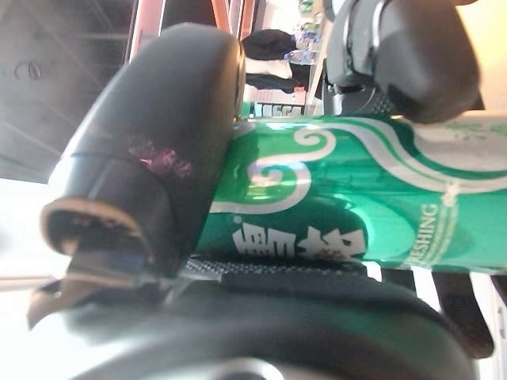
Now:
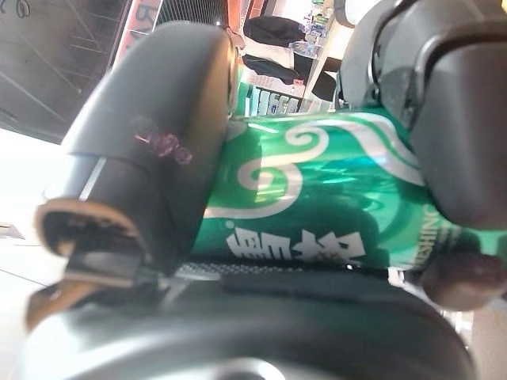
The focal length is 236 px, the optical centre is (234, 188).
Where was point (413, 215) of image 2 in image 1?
moved
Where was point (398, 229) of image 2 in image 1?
moved
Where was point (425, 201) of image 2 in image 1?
moved
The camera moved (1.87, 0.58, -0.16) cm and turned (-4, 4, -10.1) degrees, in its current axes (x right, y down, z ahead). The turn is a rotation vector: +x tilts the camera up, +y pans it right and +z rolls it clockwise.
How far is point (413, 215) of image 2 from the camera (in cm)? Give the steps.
Same point in image 1: it moved, so can't triangulate
Depth by eye ≈ 6.2 cm
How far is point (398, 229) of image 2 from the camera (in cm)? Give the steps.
Same point in image 1: it moved, so can't triangulate
Depth by eye ≈ 6.4 cm
